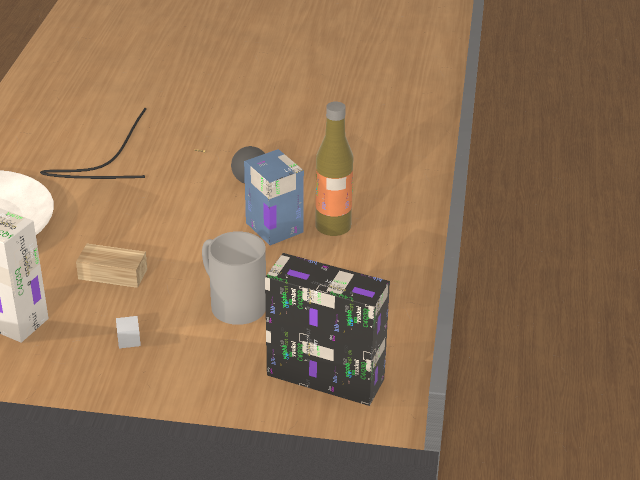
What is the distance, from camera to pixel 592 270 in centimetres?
346.2

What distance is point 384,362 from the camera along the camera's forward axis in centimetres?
180.4

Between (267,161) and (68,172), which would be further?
(68,172)

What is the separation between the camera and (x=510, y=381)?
10.193 feet

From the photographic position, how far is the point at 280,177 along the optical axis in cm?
201.8

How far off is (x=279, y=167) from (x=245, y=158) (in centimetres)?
15.4

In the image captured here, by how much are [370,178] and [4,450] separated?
105.1cm

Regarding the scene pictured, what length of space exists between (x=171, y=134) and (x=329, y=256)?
467 millimetres

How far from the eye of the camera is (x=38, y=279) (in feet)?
6.14

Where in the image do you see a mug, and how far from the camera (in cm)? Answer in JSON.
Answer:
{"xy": [236, 282], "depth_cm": 187.3}

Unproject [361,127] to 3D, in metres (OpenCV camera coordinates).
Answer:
(0.078, -0.211, 2.378)

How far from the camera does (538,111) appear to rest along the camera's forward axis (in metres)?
4.13

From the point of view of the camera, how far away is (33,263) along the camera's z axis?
6.066 ft

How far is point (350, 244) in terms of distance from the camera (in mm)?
2087

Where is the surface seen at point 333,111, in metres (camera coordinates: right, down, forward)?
(0.021, -0.200, 1.979)

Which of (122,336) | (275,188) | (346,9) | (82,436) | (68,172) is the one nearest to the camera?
(82,436)

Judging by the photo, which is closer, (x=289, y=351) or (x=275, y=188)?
(x=289, y=351)

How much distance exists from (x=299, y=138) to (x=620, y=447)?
115.3cm
